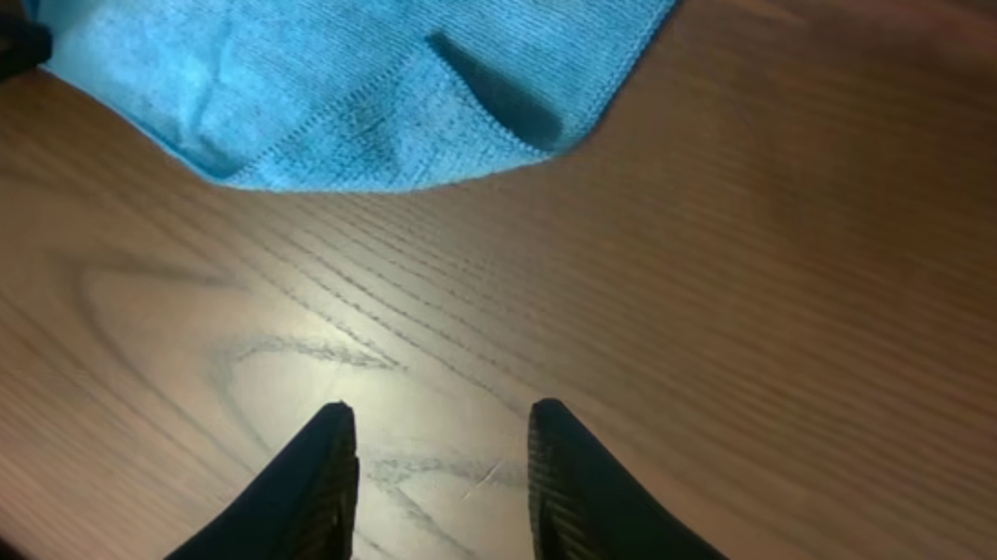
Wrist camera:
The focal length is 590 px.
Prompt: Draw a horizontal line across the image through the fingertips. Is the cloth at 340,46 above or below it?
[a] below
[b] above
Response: b

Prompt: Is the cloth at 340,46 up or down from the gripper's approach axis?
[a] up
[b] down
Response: a

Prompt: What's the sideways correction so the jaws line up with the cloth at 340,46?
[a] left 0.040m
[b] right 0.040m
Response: a

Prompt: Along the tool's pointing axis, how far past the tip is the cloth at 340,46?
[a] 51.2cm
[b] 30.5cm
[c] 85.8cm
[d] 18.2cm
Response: d

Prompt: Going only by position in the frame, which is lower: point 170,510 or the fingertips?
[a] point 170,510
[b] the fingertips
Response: a

